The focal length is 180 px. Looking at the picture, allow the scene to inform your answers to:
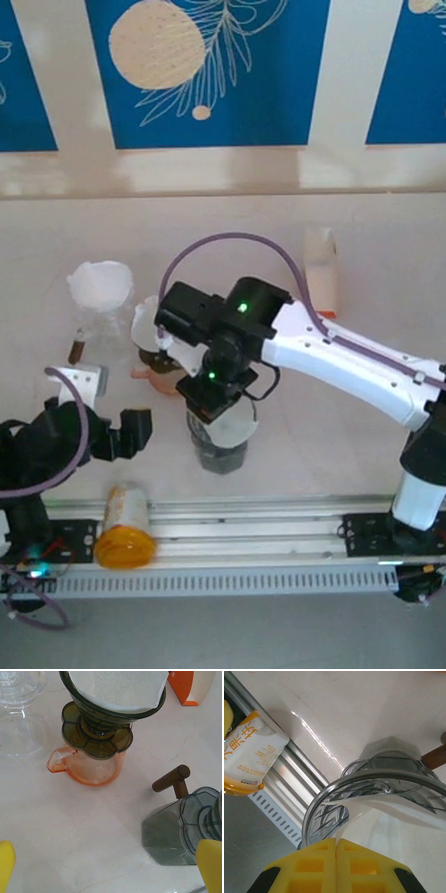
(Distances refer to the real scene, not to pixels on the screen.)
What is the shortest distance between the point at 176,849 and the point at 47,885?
0.544 ft

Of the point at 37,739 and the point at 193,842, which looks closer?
the point at 193,842

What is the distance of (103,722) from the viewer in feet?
0.578

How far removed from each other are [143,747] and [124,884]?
0.243 m

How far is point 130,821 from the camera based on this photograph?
29.1cm

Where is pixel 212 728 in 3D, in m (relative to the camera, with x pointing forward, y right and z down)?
(0.453, 0.246, -0.131)

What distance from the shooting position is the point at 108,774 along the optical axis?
313mm

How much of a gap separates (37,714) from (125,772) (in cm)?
19.2

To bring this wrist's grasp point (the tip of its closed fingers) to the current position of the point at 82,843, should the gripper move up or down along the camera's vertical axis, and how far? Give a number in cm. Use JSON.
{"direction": "down", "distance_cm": 5.2}

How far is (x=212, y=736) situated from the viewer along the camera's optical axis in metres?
0.439

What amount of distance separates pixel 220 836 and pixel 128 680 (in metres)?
0.160

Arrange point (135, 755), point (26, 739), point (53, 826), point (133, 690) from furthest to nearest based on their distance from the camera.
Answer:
point (135, 755) → point (26, 739) → point (53, 826) → point (133, 690)

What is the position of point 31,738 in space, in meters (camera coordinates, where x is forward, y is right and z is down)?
(0.300, -0.134, -0.073)

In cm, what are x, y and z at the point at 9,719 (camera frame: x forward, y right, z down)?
(30.3, -17.5, -10.8)

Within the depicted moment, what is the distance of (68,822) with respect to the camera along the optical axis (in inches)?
10.36

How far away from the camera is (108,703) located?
14.4cm

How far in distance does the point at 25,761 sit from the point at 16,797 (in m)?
0.060

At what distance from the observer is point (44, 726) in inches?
12.52

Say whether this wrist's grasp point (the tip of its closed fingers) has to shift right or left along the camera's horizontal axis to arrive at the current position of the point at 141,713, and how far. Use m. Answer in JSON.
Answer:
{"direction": "right", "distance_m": 0.029}

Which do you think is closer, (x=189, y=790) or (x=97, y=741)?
(x=97, y=741)

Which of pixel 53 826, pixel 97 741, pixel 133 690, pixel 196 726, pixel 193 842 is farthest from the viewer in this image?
pixel 196 726

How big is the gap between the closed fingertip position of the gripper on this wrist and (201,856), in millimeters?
48

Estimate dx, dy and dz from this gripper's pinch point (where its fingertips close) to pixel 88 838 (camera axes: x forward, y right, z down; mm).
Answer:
(169, -30, 47)

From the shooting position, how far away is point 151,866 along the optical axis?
0.273 meters

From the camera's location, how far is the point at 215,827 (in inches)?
6.80

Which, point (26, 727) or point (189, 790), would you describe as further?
point (189, 790)

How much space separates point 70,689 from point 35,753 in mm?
177
